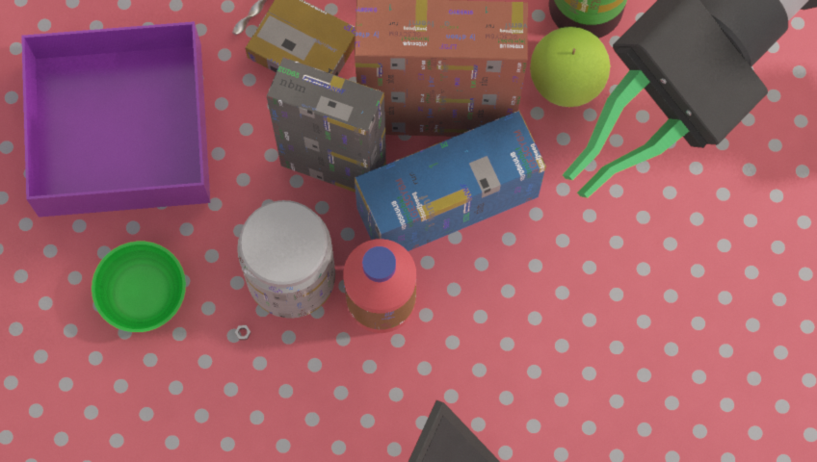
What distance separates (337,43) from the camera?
176.5cm

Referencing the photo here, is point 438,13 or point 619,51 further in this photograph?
point 438,13

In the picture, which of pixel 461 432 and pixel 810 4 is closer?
pixel 810 4

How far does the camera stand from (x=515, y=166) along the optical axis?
5.431ft

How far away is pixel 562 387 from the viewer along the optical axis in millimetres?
1699

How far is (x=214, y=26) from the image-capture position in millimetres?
1800

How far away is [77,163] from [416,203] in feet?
1.157

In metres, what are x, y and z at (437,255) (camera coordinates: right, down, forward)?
(0.028, 0.024, 1.735)

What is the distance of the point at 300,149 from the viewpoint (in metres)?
1.684

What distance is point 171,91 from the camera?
5.832 ft

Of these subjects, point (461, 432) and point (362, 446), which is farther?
point (362, 446)

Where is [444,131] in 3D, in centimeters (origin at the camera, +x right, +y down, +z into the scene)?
(3.5, -9.8, 175.3)

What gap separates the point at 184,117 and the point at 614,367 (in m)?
0.486

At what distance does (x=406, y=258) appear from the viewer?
1.627 meters

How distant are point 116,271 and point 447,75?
0.380m

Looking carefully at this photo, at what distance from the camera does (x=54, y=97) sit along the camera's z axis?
177.6 centimetres

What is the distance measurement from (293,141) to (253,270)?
0.139 metres

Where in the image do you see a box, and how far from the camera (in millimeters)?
(326, 124), 1584 millimeters
